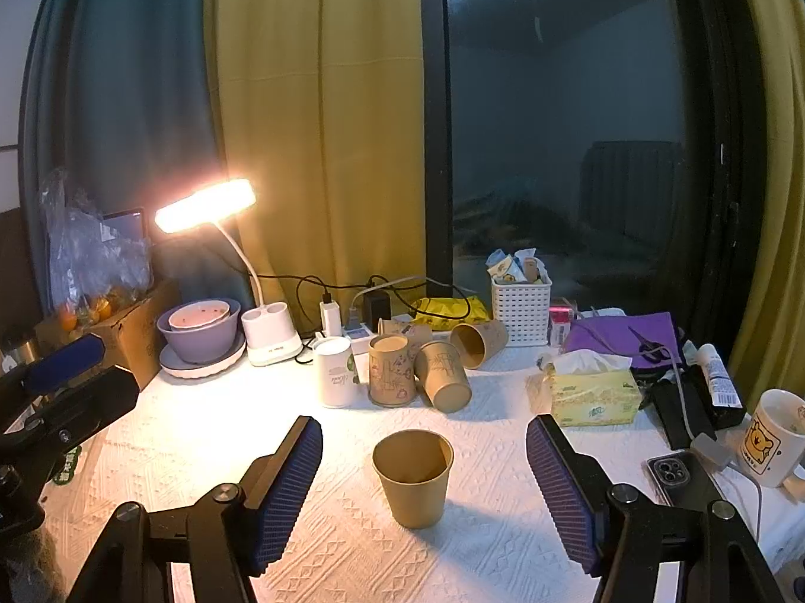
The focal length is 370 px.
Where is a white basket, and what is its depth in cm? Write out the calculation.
Pixel: (523, 305)
Edge pixels: (493, 313), (549, 312)
Apparent span = sqrt((549 - 493)^2 + (313 - 312)^2) = 56 px
Real span ≈ 9.8 cm
Distance from the camera = focal length * real span / apparent span = 370 * 9.8 / 56 = 64.8 cm
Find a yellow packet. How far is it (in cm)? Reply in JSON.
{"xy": [440, 305], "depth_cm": 64.7}
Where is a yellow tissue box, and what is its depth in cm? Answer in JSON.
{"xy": [582, 399], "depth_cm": 40.4}
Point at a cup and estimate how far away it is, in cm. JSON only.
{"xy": [411, 460], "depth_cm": 32.4}
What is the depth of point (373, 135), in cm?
57.5
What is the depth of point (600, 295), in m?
0.919
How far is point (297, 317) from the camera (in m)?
0.660
